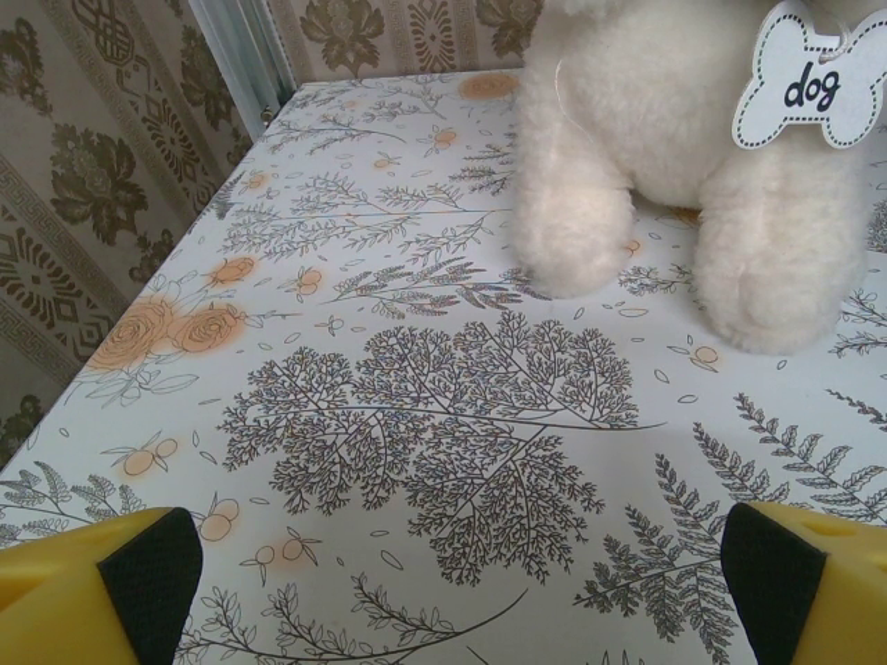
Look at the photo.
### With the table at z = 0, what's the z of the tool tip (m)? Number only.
0.074

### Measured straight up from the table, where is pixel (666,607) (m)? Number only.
0.000

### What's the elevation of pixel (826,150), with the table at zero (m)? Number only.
0.062

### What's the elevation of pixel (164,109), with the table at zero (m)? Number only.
0.023

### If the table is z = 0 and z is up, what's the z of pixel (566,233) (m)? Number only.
0.029

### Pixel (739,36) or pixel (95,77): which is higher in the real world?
pixel (739,36)

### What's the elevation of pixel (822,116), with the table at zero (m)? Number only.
0.076

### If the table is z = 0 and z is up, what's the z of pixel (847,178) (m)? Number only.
0.051

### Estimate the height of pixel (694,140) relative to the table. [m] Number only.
0.069

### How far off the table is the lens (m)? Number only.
0.166

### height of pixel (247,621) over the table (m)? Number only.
0.000

